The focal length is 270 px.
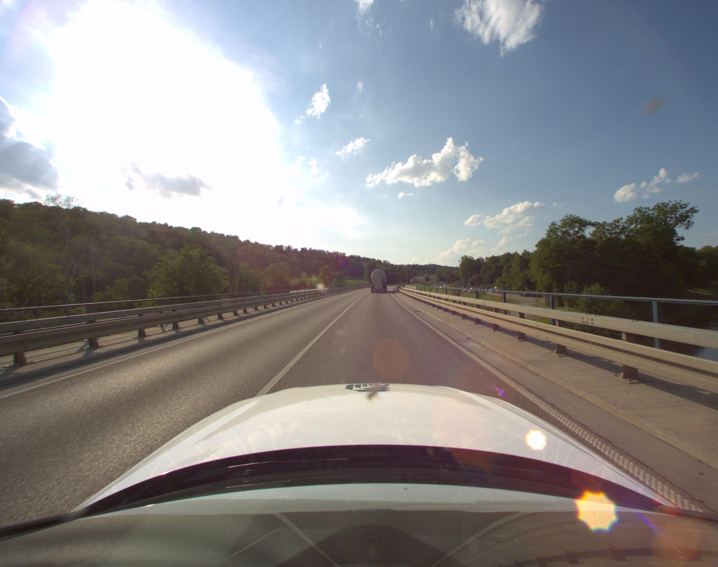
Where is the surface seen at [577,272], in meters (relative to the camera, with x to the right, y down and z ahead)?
(45.51, -2.07, 57.22)

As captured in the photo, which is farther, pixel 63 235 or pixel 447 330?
pixel 63 235

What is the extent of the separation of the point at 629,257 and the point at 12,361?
293 feet

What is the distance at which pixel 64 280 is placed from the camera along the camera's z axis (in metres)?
35.7

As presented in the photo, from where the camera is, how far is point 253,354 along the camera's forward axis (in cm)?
596

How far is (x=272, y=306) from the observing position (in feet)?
59.3

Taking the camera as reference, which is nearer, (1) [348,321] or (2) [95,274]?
(1) [348,321]

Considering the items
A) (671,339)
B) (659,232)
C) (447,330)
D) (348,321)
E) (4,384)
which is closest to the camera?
(671,339)

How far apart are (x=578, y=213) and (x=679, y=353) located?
244ft

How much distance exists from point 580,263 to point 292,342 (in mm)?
68931

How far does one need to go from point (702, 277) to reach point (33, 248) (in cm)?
14775

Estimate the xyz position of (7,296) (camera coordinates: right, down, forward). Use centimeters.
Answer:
(-2572, 102, 1936)

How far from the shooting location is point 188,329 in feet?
29.7

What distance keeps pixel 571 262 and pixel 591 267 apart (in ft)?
18.0

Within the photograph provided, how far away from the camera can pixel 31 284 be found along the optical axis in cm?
3313

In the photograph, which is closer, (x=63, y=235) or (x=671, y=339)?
(x=671, y=339)

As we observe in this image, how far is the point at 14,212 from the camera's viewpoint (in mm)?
30679

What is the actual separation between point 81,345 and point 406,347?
27.0 ft

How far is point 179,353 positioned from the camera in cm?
610

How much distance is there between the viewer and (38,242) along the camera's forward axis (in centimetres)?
2981

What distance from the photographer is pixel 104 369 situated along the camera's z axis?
4.99 m

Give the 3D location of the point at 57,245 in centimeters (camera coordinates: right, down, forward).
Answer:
(-3519, -409, 3087)

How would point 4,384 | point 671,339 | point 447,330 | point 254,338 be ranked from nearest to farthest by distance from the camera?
point 671,339 < point 4,384 < point 254,338 < point 447,330
